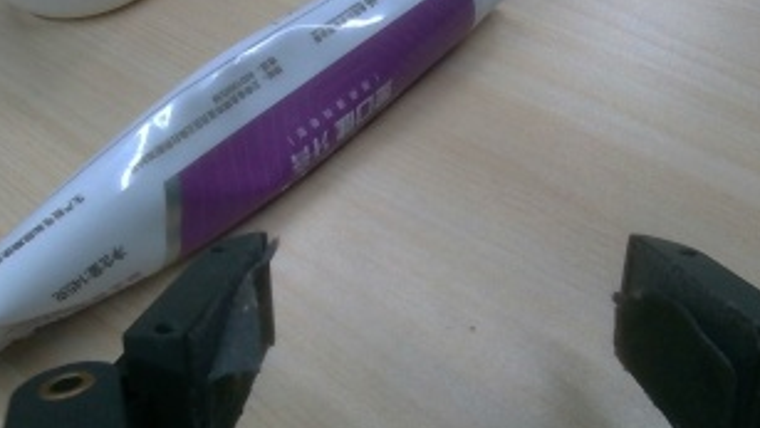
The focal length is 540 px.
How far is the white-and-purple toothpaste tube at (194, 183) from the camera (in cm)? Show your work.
True size ~ 3.2 cm
Edge pixels: (145, 117), (228, 228)
Size in pixels = sqrt((228 - 145)**2 + (228 - 117)**2) = 139 px
Depth = focal length * true size / size in pixels = 540 * 3.2 / 139 = 12.4 cm
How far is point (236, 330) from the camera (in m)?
0.076
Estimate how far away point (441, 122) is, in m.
0.160
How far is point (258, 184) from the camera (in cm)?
13.6
